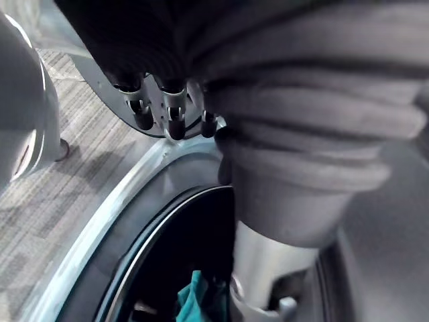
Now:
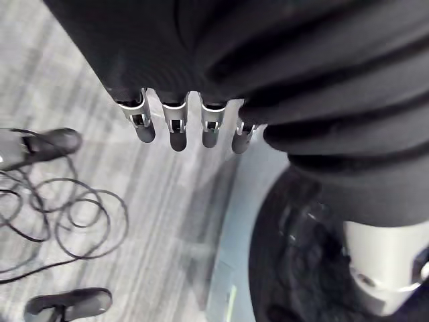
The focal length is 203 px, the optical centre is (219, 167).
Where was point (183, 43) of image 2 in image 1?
on the gripper
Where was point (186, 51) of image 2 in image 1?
on the gripper
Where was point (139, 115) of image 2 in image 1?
on the gripper
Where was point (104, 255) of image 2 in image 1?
out of view
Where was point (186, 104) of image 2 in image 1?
moved
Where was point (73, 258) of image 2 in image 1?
out of view
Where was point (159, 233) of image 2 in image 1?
out of view
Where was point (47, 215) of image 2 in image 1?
out of view
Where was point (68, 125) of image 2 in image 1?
out of view
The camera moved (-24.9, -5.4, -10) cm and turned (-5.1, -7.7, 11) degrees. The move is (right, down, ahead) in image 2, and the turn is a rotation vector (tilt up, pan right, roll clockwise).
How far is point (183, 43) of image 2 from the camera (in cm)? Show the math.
Match in image 1: it moves with the camera, so can't triangulate
Estimated depth ≈ 6.2 cm
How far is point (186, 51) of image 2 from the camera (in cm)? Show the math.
Match in image 1: it moves with the camera, so can't triangulate
Estimated depth ≈ 6.5 cm
